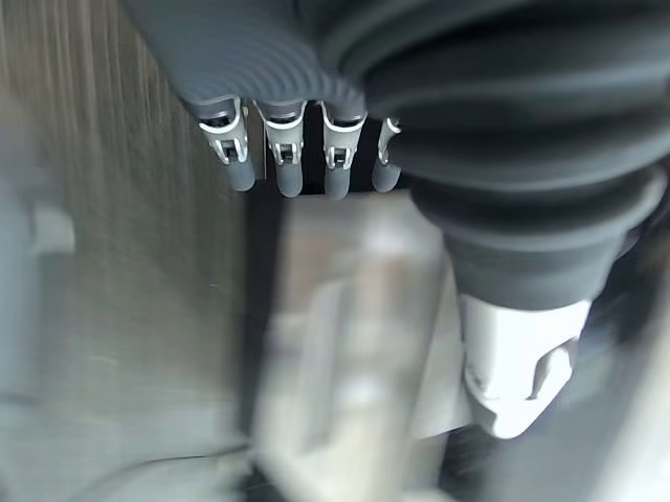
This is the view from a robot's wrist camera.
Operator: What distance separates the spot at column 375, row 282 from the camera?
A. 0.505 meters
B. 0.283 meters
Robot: B
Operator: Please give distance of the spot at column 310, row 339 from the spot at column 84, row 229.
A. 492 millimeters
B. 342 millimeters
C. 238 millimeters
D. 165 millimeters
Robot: A
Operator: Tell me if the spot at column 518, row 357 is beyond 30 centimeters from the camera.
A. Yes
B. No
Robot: B
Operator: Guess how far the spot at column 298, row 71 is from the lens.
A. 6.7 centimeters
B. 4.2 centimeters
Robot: A
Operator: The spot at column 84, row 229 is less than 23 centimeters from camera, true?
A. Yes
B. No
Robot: B
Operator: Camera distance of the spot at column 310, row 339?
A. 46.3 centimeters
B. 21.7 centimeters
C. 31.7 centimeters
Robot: C
